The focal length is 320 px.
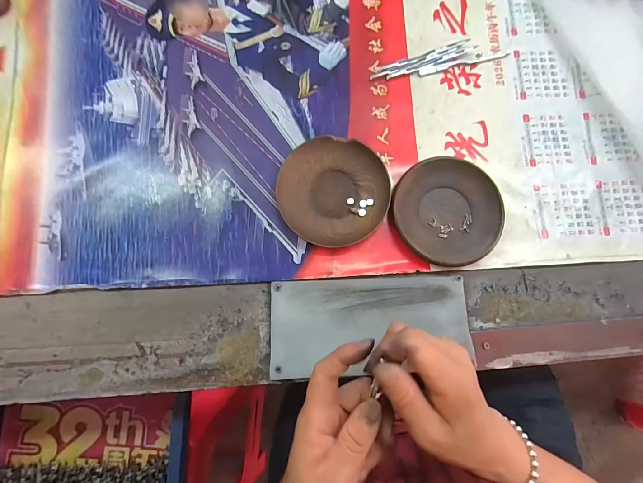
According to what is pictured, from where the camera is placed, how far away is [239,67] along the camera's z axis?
1.205 feet

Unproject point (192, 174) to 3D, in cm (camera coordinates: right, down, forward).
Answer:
(-13.7, -7.1, 34.6)

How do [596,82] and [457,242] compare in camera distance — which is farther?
[596,82]

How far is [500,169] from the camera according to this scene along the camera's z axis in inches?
13.80

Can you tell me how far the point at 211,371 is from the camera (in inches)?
12.42

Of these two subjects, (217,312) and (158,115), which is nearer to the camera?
(217,312)

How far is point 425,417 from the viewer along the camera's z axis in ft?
0.659

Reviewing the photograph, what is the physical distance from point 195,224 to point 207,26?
0.762 feet

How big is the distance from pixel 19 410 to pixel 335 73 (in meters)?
0.638

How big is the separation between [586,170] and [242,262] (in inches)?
15.54

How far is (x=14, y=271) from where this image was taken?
33.0 cm

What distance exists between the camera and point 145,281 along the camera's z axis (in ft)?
1.065

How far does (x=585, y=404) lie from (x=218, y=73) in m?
1.284

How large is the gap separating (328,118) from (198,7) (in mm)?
200

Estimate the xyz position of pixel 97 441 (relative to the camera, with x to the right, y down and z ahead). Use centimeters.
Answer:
(-32.1, 28.7, 46.0)

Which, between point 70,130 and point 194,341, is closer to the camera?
point 194,341

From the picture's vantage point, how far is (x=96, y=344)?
0.320 m

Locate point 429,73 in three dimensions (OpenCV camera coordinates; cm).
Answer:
(12.5, -19.3, 36.8)

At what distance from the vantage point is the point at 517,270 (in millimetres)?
332

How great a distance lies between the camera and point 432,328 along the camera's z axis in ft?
1.028

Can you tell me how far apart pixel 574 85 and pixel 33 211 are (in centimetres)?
61.1
